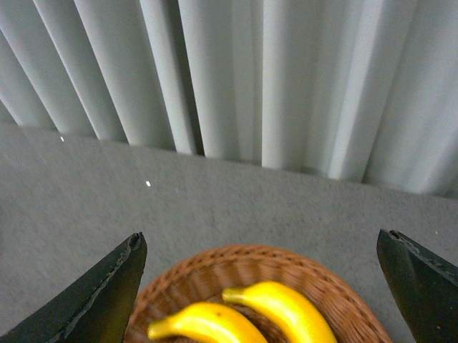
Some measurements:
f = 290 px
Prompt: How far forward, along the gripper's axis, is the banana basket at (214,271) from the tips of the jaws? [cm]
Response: 13.9 centimeters.

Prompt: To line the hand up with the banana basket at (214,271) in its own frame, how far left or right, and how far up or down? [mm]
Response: 25 millimeters left; 177 millimeters down.

